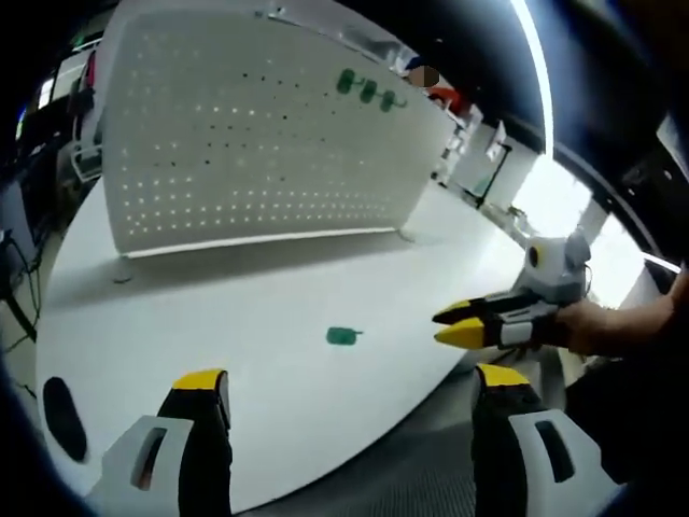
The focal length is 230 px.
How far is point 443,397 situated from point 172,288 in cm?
43.5

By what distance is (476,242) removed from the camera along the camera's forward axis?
95.8 centimetres

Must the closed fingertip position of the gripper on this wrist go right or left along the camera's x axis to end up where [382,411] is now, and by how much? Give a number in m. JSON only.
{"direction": "right", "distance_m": 0.046}

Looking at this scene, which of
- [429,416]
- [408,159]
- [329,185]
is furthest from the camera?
[408,159]

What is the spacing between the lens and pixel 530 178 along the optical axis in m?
3.512

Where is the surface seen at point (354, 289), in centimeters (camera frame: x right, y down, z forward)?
(1.1, 4.5, 41.1)

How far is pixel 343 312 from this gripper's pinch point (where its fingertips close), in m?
0.235

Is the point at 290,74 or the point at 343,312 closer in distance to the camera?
the point at 290,74

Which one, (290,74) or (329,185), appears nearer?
(290,74)

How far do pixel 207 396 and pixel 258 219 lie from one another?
35.4cm

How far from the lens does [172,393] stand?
0.199 feet

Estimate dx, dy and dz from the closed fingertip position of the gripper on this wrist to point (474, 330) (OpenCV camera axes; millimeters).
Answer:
(122, 12, 64)

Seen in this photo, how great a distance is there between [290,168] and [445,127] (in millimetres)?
416

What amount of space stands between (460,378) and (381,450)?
7.79 inches

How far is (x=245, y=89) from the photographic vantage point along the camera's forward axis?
21.2 centimetres

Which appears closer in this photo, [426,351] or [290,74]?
[290,74]

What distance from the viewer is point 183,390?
0.066m

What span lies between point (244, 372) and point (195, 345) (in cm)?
7.1

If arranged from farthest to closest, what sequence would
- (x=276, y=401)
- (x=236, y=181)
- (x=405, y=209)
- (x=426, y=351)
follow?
(x=405, y=209) > (x=426, y=351) > (x=236, y=181) > (x=276, y=401)

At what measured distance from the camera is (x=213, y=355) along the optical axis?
223 mm

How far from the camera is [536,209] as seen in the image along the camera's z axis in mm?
3483

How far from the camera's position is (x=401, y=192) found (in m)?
0.564

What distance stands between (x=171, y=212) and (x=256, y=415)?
11.89 inches

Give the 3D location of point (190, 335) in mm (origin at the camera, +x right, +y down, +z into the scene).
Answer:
(-198, 89, 226)

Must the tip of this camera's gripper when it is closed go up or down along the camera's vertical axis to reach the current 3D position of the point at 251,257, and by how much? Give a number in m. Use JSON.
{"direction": "up", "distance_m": 0.061}

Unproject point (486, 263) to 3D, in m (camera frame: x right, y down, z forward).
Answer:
(0.550, -0.002, 0.799)

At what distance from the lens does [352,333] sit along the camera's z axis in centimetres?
31.9
